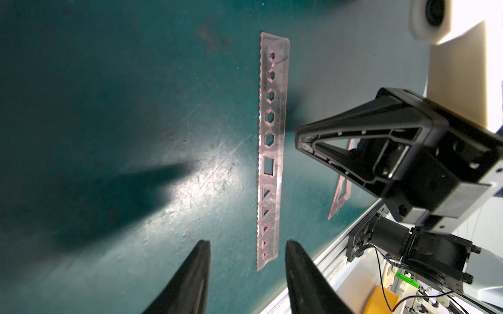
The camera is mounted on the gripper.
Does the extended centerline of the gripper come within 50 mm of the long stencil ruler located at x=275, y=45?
no
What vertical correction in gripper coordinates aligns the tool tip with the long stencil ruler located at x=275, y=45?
up by 3.8 in
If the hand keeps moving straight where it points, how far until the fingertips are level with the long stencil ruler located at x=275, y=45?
3.8 in
